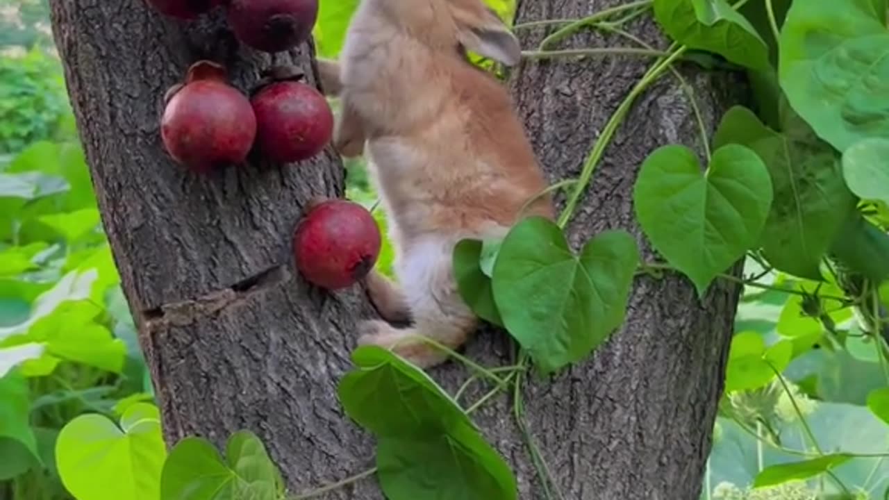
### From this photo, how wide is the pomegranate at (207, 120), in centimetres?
6.7 cm

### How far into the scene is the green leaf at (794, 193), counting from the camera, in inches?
63.6 in

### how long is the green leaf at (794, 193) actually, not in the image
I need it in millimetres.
146 mm

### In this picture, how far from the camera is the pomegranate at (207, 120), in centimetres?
144.7 cm

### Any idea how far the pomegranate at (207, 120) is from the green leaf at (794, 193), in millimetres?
476 mm

